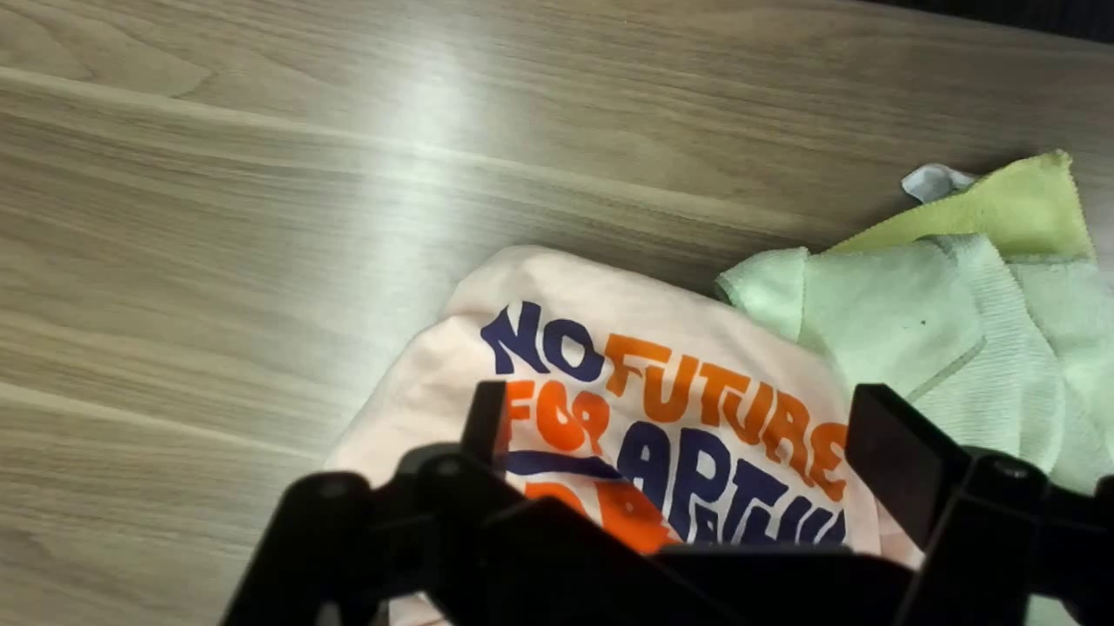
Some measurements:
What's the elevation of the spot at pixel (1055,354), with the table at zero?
3.6 cm
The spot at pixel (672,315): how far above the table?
4.5 cm
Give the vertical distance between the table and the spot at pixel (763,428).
5.7 cm
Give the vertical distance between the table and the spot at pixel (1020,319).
4.2 cm
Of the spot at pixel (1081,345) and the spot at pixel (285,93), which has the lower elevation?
the spot at pixel (285,93)
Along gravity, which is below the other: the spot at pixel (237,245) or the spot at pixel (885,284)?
the spot at pixel (237,245)
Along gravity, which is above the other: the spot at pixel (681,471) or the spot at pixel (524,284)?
the spot at pixel (681,471)
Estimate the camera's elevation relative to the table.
33.6 cm
